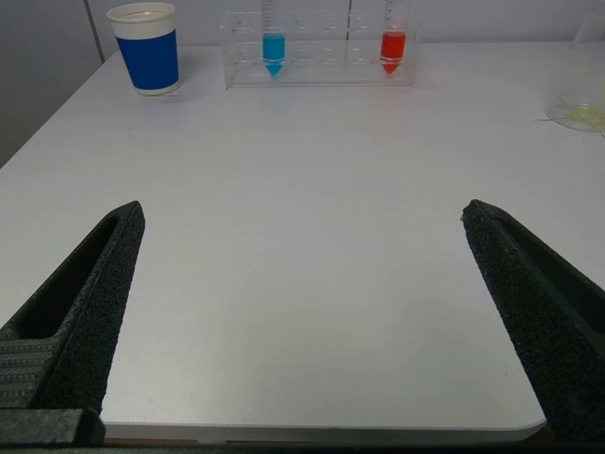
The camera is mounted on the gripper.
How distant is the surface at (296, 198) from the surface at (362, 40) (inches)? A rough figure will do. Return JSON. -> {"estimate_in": 15}
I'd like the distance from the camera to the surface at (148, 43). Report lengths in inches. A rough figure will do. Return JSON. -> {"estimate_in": 18}
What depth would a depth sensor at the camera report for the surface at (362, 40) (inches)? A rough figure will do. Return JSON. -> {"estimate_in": 24}
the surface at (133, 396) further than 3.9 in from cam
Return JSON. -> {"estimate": true}
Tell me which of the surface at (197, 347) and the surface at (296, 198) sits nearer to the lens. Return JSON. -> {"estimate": "surface at (197, 347)"}
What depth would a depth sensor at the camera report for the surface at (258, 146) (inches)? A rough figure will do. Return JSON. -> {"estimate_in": 16}
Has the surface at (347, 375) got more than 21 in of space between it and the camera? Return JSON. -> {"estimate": false}
